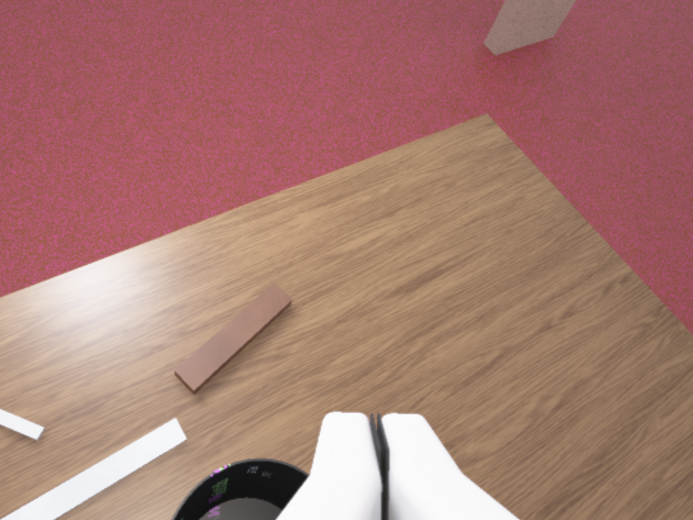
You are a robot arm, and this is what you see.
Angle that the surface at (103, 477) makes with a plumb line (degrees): 90 degrees
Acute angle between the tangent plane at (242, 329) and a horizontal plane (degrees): 0 degrees
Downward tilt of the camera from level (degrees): 58 degrees
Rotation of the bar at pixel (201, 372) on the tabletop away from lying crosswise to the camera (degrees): 50 degrees
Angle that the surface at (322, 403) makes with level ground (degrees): 0 degrees
